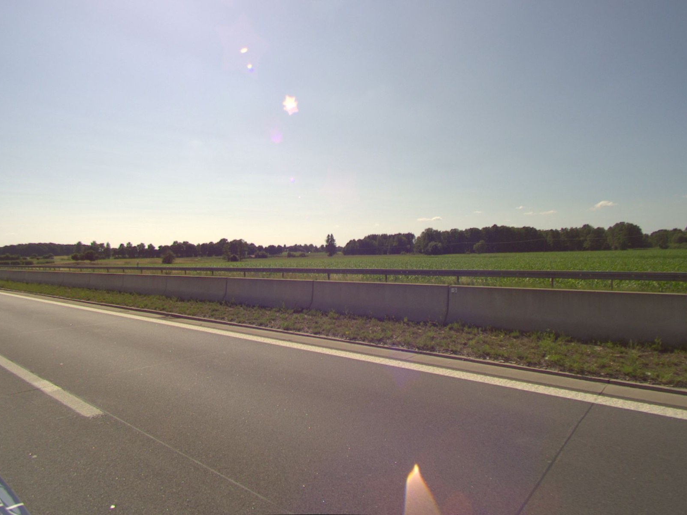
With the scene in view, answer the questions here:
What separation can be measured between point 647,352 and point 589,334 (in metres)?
0.94

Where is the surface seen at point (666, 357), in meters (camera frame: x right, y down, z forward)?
(4.15, 1.24, 5.76)

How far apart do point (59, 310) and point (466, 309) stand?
40.6ft

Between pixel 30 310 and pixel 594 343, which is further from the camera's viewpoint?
pixel 30 310

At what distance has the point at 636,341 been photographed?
20.7ft

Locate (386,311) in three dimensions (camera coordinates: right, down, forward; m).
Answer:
(0.89, 1.09, 8.99)

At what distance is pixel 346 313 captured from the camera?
955 centimetres

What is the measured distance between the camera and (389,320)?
8.73m

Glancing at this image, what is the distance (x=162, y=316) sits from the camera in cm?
1201

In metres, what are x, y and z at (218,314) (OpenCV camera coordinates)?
(-3.31, 1.47, 11.13)

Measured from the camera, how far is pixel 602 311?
265 inches

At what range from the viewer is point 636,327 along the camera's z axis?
21.1 feet

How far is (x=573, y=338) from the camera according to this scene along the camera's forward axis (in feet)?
22.1

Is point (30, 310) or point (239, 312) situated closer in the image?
point (239, 312)

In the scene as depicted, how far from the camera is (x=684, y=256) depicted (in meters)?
79.8

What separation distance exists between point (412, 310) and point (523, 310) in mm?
2084

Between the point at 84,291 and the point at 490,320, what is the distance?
17771 millimetres

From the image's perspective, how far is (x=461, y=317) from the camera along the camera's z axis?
801 centimetres

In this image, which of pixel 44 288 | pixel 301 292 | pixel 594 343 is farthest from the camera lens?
pixel 44 288

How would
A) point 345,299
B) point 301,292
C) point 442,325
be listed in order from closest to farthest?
point 442,325
point 345,299
point 301,292

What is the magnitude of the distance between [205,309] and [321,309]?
384 centimetres

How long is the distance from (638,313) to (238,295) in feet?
30.4

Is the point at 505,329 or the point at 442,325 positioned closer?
the point at 505,329
